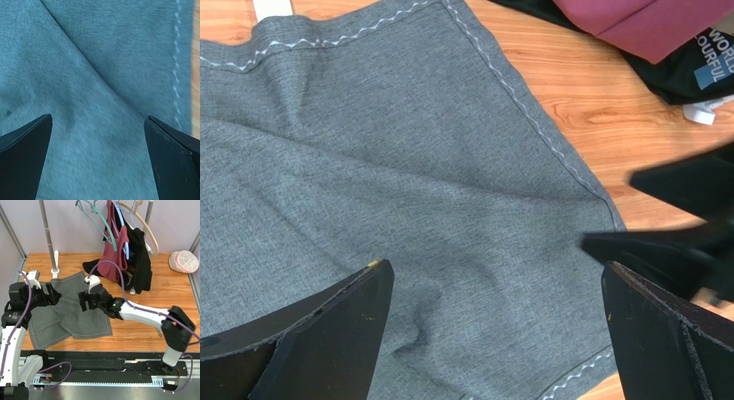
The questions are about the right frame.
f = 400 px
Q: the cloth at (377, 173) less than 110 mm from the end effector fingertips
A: No
